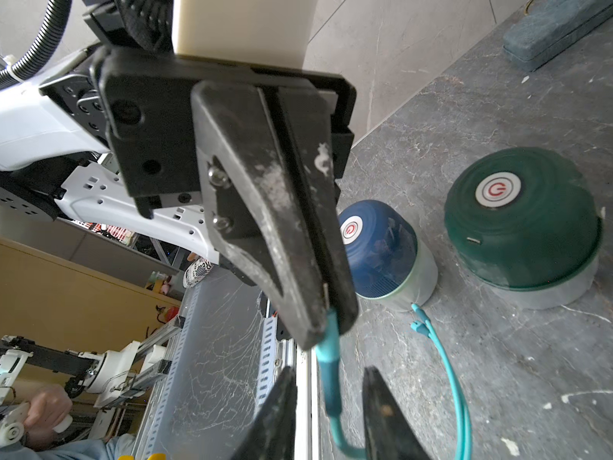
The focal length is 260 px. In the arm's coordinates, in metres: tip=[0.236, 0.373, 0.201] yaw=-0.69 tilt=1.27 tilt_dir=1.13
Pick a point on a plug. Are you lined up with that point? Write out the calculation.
Plug: at (331, 378)
Where the gripper would land if lowered vertically: (482, 431)
Gap right in the picture ≈ 0.010 m (measured in the arm's xy plane; from this camera angle, the point appears left of the landing spot)
Gap up in the picture ≈ -0.005 m (measured in the arm's xy plane; from this camera angle, the point appears above the landing spot)
Picture right, in the arm's axes = (cos(yaw), sin(yaw)) = (cos(-0.69), sin(-0.69)) = (0.771, -0.637)
Picture up, in the arm's axes = (-sin(yaw), cos(yaw)) = (0.637, 0.771)
Move = gap right × picture right + gap up × picture up = 0.010 × (0.771, -0.637) + (-0.005) × (0.637, 0.771) = (0.005, -0.010) m
New position = tip + move = (0.236, 0.373) + (0.005, -0.010) = (0.241, 0.363) m
Length of the move = √(0.005² + (-0.010)²) = 0.011 m
Lined up (within 0.02 m)? 0.011 < 0.02, so yes
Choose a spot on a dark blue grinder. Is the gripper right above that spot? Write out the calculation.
Dark blue grinder: at (379, 246)
Where the gripper would land if lowered vertically: (482, 431)
Gap right in the picture ≈ -0.016 m
Gap up in the picture ≈ 0.117 m
Picture right, in the arm's axes = (cos(yaw), sin(yaw)) = (cos(-0.69), sin(-0.69)) = (0.771, -0.637)
Picture up, in the arm's axes = (-sin(yaw), cos(yaw)) = (0.637, 0.771)
Move = gap right × picture right + gap up × picture up = -0.016 × (0.771, -0.637) + 0.117 × (0.637, 0.771) = (0.062, 0.100) m
New position = tip + move = (0.236, 0.373) + (0.062, 0.100) = (0.298, 0.473) m
Length of the move = √(0.062² + 0.100²) = 0.118 m
Lined up (within 0.02 m)? 0.118 ≥ 0.02, so no
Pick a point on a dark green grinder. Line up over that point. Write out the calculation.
Dark green grinder: at (522, 223)
Where the gripper would land if lowered vertically: (482, 431)
Gap right in the picture ≈ 0.083 m
Gap up in the picture ≈ 0.082 m
Picture right, in the arm's axes = (cos(yaw), sin(yaw)) = (cos(-0.69), sin(-0.69)) = (0.771, -0.637)
Picture up, in the arm's axes = (-sin(yaw), cos(yaw)) = (0.637, 0.771)
Move = gap right × picture right + gap up × picture up = 0.083 × (0.771, -0.637) + 0.082 × (0.637, 0.771) = (0.116, 0.010) m
New position = tip + move = (0.236, 0.373) + (0.116, 0.010) = (0.352, 0.383) m
Length of the move = √(0.116² + 0.010²) = 0.116 m
Already lined up (within 0.02 m)? 0.116 ≥ 0.02, so no
